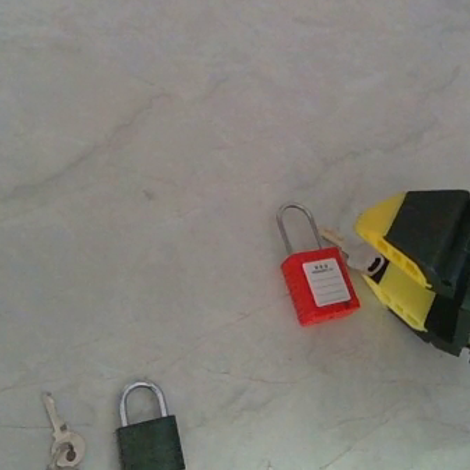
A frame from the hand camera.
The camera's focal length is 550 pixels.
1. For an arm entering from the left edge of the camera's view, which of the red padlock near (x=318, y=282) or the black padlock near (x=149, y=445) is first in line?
the black padlock
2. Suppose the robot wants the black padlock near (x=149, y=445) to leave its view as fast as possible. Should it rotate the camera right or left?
right
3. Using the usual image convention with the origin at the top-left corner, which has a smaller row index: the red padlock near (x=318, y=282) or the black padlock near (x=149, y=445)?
the red padlock
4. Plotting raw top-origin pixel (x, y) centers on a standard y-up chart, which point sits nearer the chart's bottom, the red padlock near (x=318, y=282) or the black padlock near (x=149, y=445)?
the red padlock
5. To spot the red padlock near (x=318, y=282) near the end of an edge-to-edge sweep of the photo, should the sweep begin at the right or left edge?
left
